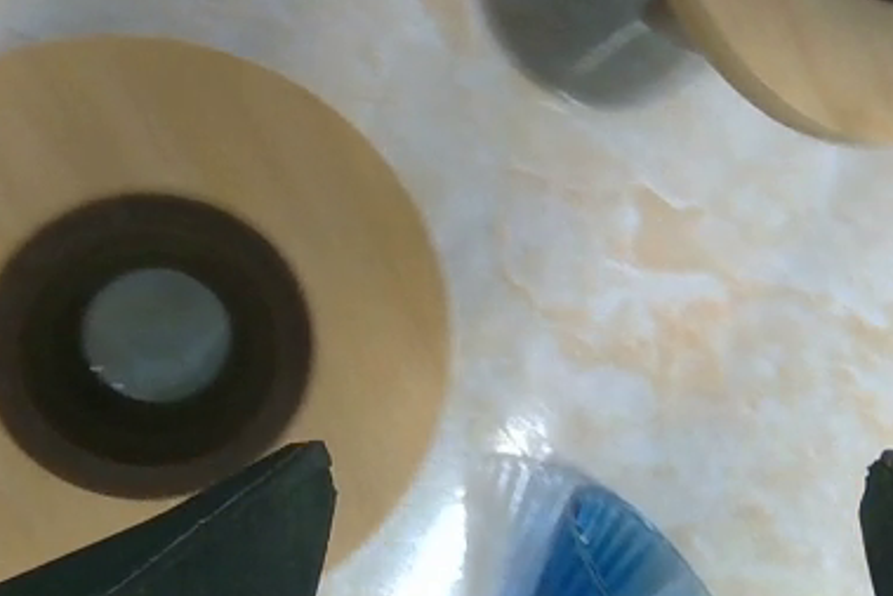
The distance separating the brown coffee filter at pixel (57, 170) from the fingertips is 11 centimetres.
